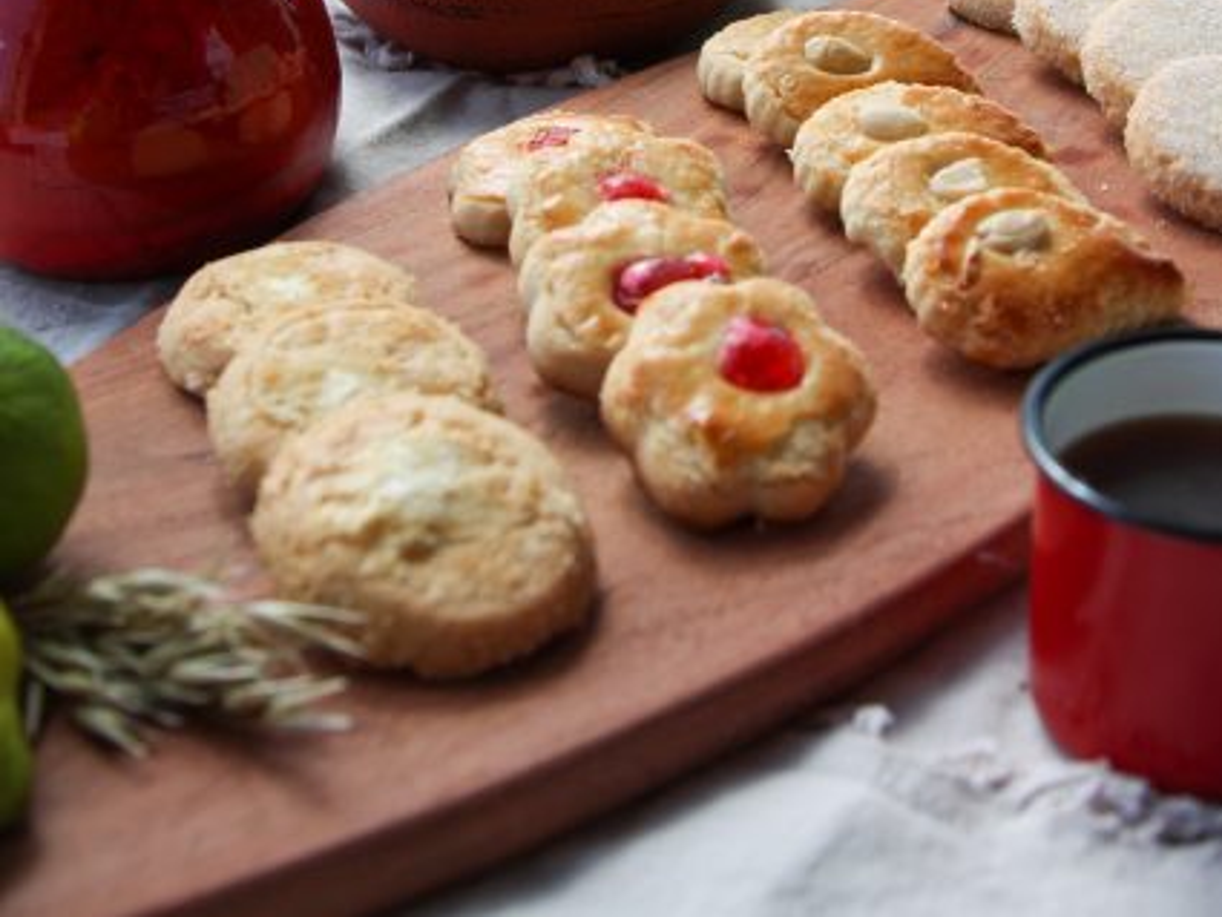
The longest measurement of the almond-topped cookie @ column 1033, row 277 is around 6.9 centimeters.
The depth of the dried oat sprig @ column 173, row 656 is 68.9 centimeters.
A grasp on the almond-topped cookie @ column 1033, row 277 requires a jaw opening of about 4.5 centimeters.
